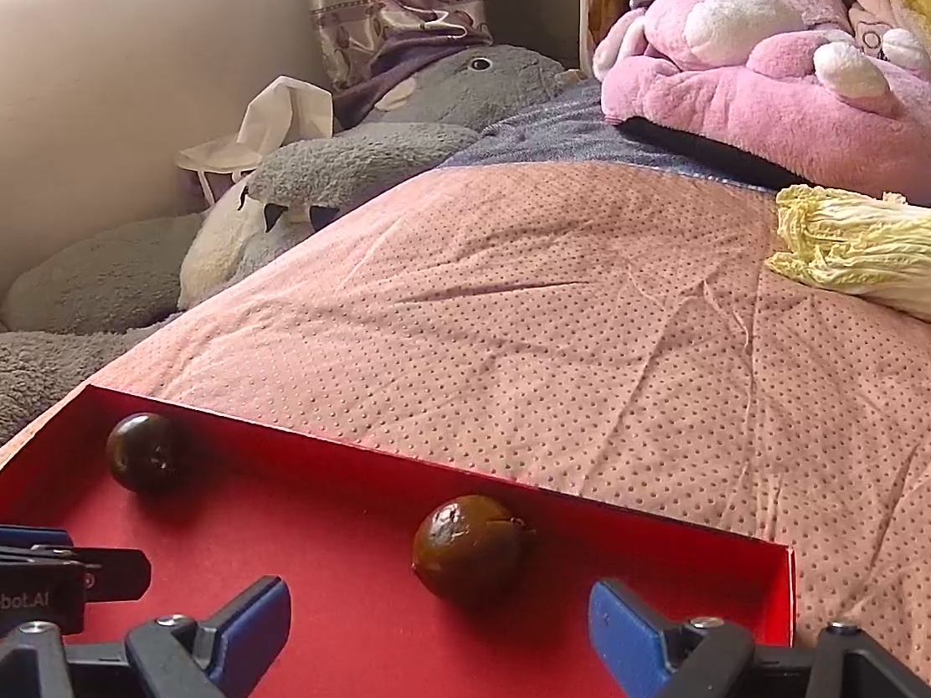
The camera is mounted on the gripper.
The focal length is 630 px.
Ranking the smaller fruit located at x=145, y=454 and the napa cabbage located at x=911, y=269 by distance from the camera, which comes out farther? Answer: napa cabbage
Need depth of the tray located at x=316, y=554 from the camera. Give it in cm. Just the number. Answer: 24.6
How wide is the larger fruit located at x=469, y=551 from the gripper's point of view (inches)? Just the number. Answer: 1.4
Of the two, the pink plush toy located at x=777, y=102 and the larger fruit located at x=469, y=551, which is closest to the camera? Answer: larger fruit
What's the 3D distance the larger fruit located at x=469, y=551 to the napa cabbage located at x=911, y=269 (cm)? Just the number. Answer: 34.4
